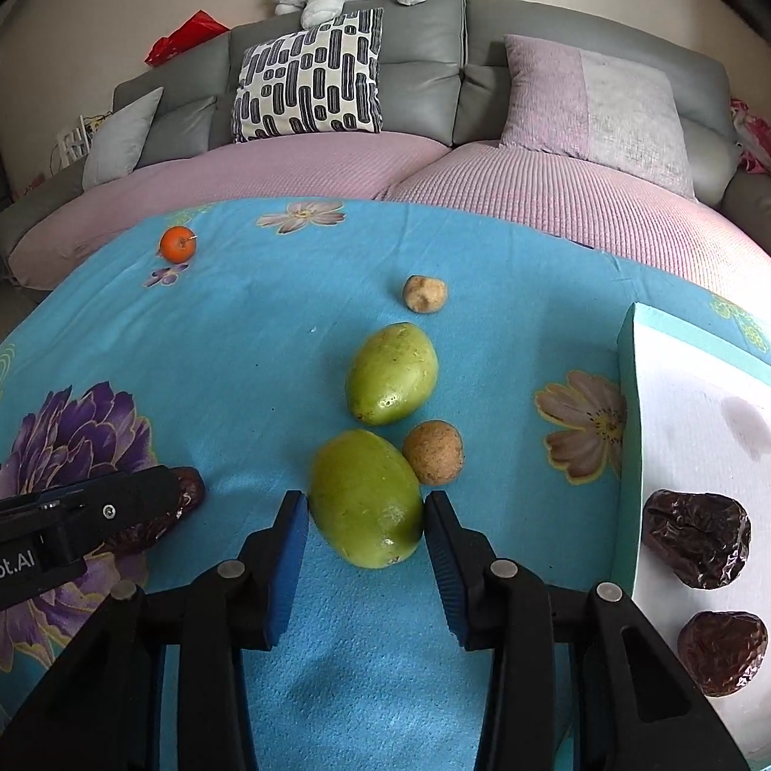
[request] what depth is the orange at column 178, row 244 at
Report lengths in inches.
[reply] 10.9
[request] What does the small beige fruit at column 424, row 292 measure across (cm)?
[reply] 2.7
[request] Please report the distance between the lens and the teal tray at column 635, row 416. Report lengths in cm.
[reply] 12.0
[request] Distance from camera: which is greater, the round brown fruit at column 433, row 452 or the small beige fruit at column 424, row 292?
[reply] small beige fruit
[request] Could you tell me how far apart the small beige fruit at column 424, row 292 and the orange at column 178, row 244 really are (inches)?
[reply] 9.2
